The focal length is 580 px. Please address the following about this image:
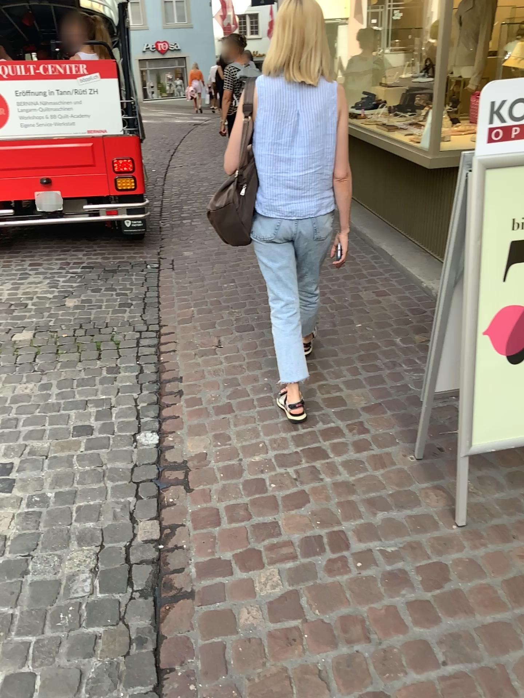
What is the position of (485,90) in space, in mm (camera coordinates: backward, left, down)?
(-1609, -622, -696)

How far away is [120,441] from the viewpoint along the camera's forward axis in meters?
2.47

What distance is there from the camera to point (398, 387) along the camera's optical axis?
273 cm

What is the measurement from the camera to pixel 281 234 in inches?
91.0

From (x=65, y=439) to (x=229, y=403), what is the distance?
73 centimetres

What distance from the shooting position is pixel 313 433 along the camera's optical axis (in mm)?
2455

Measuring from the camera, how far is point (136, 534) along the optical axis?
2.00 m

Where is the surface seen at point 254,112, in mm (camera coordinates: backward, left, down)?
(-2111, 26, -834)

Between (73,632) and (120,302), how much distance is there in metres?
2.46

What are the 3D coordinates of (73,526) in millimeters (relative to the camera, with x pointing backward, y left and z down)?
(-2025, 651, 644)

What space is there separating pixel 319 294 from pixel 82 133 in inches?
83.3

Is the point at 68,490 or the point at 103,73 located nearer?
the point at 68,490

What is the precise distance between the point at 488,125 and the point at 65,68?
342cm

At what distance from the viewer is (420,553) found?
1850 mm

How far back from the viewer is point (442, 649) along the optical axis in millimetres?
1562

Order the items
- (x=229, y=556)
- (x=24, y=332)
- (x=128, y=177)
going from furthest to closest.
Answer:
1. (x=128, y=177)
2. (x=24, y=332)
3. (x=229, y=556)

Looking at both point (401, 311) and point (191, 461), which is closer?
point (191, 461)

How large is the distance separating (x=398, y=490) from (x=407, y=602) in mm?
478

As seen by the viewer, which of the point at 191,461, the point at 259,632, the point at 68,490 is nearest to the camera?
the point at 259,632

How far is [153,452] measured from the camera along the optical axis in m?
2.41

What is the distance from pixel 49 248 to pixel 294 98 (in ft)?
10.8

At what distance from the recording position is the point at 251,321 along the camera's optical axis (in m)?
3.51

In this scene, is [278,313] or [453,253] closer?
[453,253]
